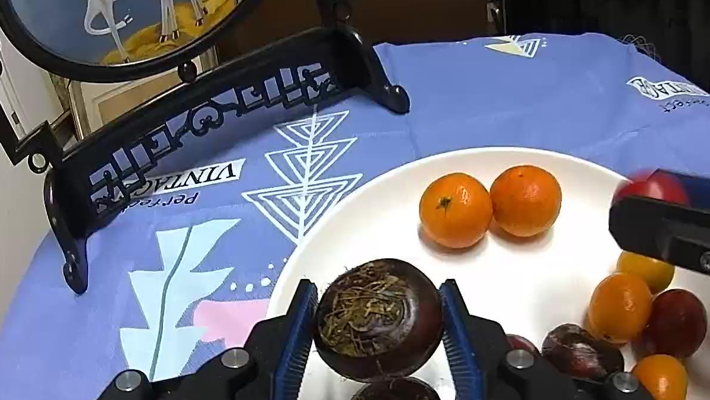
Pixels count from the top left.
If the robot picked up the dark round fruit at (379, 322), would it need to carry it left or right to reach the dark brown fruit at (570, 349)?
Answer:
right
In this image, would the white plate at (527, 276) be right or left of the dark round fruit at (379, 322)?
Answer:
right
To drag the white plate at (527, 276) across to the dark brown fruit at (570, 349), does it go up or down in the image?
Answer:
down
